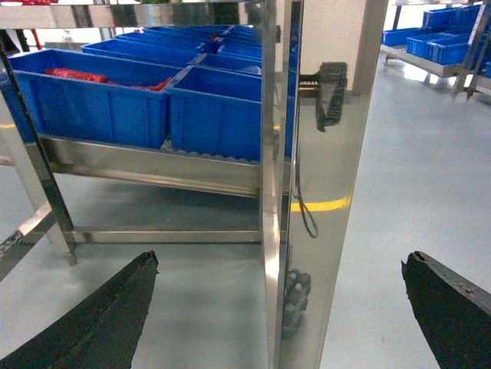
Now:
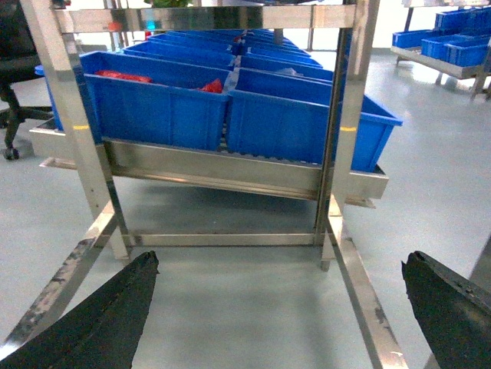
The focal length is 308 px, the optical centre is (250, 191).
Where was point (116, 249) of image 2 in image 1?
[59, 246]
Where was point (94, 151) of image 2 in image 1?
[24, 150]
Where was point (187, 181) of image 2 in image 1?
[131, 178]
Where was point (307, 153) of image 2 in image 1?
[252, 150]
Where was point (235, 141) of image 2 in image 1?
[177, 139]
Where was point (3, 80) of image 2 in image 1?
out of view
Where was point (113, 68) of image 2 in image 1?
[65, 66]
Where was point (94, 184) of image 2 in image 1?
[29, 182]
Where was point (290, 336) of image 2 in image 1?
[220, 333]
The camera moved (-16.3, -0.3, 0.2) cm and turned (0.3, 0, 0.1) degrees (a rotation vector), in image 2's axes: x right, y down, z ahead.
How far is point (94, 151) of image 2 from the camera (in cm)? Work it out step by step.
Match in image 1: (24, 150)
Lens distortion: small
Without the rotation = (24, 150) rotated by (-0.3, 0, -0.1) degrees = (24, 152)
Shift in x = 24 - 94 = -70 px
Pixels from centre = 24 - 250 = -226 px
Depth = (focal length * move right - pixels from centre * move ahead) / shift = (308 * (-16.3) - (-226) * 0.2) / (-70) = (-5020.4 - (-45.2)) / (-70) = -4975.2 / (-70) = 71.1 cm
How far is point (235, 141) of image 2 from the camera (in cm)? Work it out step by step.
Match in image 1: (177, 139)
Lens distortion: small
Without the rotation = (177, 139) rotated by (-0.3, 0, -0.1) degrees = (177, 141)
Shift in x = 177 - 235 = -58 px
Pixels from centre = 177 - 250 = -73 px
Depth = (focal length * move right - pixels from centre * move ahead) / shift = (308 * (-16.3) - (-73) * 0.2) / (-58) = (-5020.4 - (-14.6)) / (-58) = -5005.8 / (-58) = 86.3 cm
